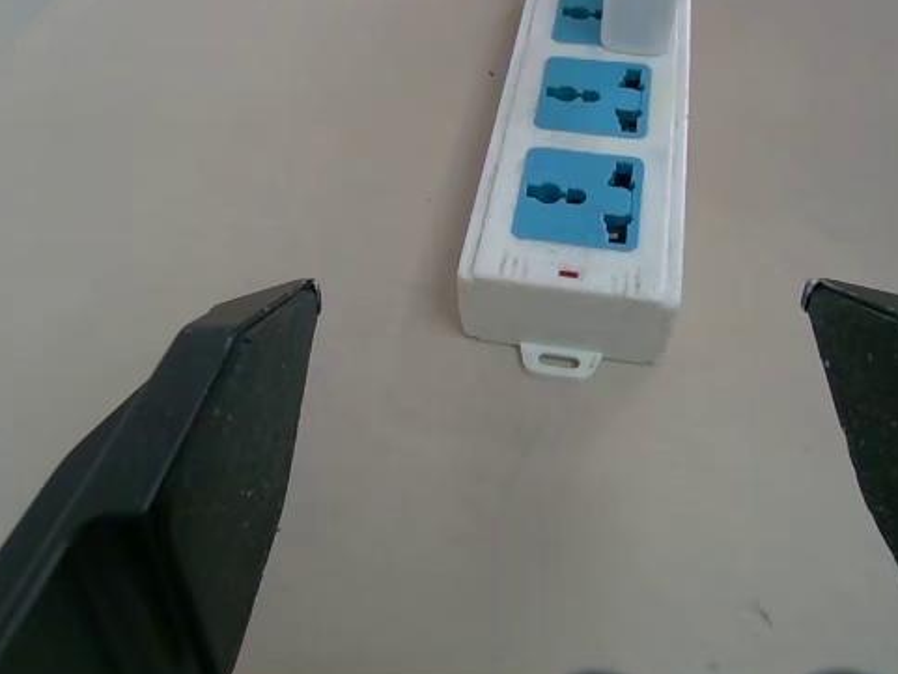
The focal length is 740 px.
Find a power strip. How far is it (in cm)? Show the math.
Pixel: (572, 252)
Edge pixels: (492, 143), (686, 156)
Size in the image = sqrt((686 - 492)^2 + (156 - 143)^2) = 194 px
Physical size ≈ 5.3 cm
Depth = focal length * physical size / size in the image = 740 * 5.3 / 194 = 20.2 cm
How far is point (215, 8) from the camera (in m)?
0.312
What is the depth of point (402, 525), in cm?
18.0
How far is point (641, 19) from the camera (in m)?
0.216
